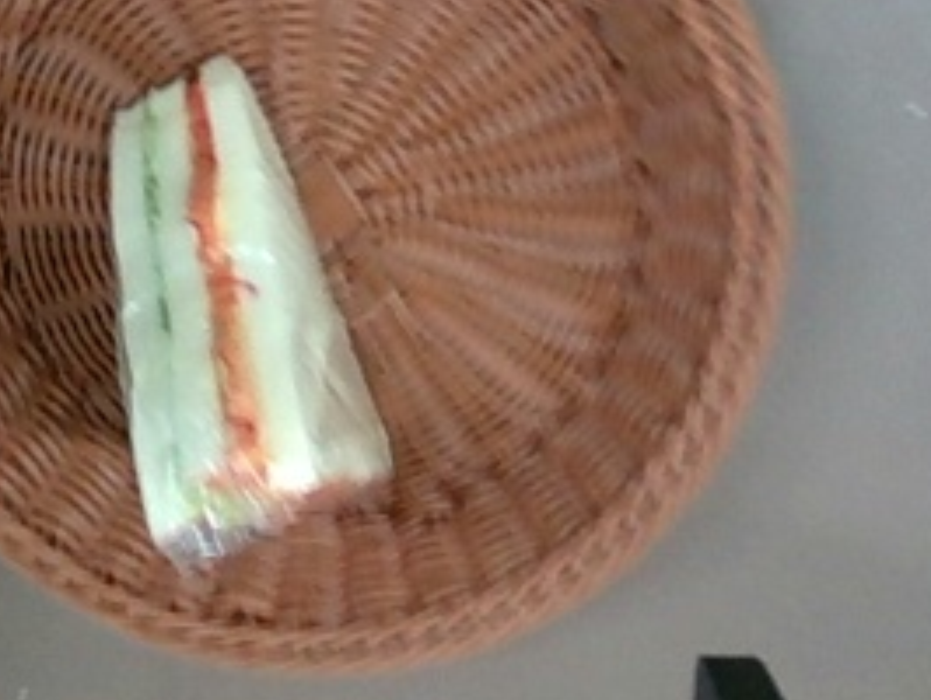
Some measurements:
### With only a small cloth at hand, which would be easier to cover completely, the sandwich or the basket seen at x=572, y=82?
the sandwich

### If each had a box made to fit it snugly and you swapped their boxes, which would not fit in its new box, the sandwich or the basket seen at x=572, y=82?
the basket

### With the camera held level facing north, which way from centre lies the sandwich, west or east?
west

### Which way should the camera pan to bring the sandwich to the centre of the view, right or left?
left

